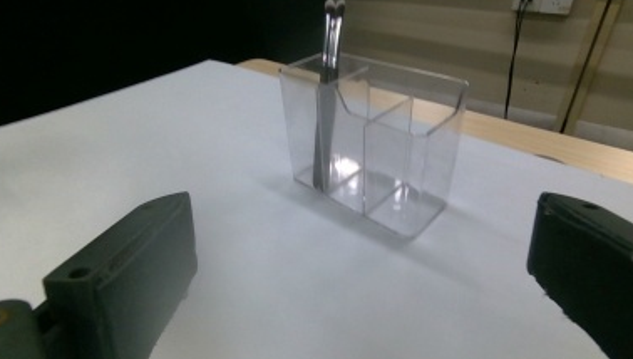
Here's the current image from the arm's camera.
**Question:** Point (121, 121) further away than the holder at (375, 150)?
**Answer:** Yes

**Question:** Find the depth of point (384, 193). Use m.
**Answer:** ~0.254 m

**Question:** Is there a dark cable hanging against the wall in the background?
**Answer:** Yes, there is.

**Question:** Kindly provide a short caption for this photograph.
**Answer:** A robot gripper faces a clear divided holder on a white tabletop.

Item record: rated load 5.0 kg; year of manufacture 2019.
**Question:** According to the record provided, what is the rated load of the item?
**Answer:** The rated load of the item is 5.0 kg.

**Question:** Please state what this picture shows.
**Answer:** A transparent container with several compartments stands on a white surface with a slender metallic item inside it, while dark gripper fingers appear at either side.

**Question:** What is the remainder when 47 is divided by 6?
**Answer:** The remainder is 5.

